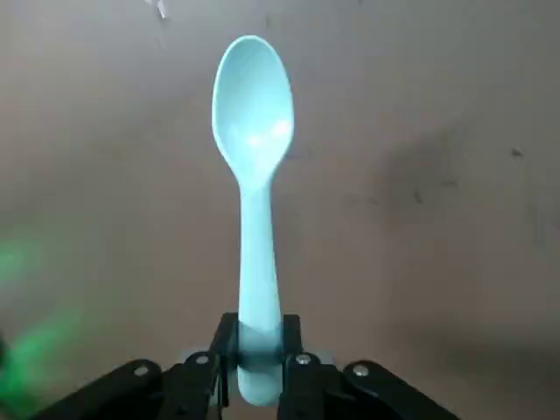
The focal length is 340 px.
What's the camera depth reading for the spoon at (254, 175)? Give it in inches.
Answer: 5.2
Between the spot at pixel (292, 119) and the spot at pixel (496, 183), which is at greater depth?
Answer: spot at pixel (496, 183)
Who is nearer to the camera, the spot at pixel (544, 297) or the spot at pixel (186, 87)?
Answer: spot at pixel (544, 297)
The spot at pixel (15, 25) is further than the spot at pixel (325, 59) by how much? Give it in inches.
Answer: 3.3
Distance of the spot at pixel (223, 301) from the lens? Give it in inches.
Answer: 11.7
